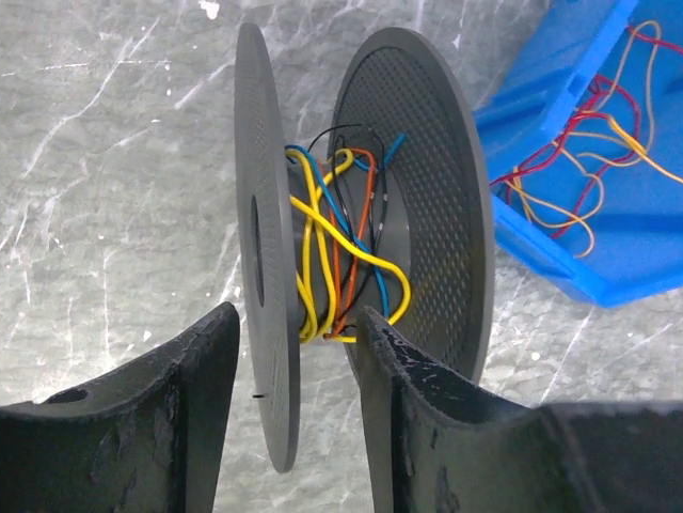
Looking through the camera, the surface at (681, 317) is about 43.6 centimetres away.
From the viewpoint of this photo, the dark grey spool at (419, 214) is 18.7 centimetres away.
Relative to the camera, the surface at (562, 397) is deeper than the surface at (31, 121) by 13.0 centimetres.
